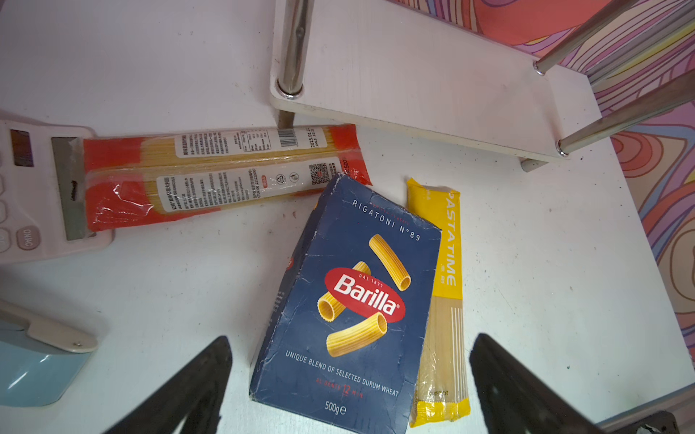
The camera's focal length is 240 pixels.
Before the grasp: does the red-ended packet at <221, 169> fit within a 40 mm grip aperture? nope
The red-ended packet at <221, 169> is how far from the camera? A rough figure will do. About 255 mm.
